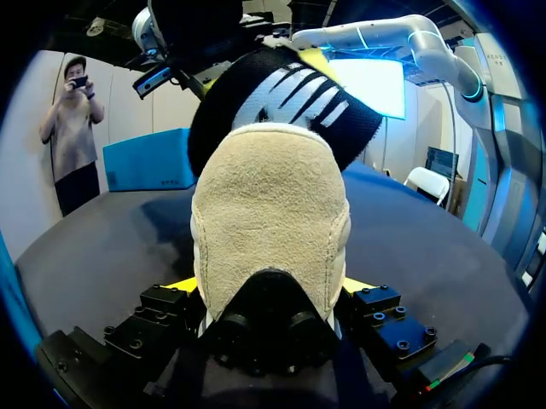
### How much distance separates the camera from the insole near (x=271, y=204)?
About 7 cm.

### How much distance separates the camera from the surface at (x=357, y=90)?
About 143 cm.

### How much distance separates the camera from the surface at (x=138, y=225)?
About 22 cm.

### How much distance separates the camera from the surface at (x=187, y=233)?
About 22 cm.

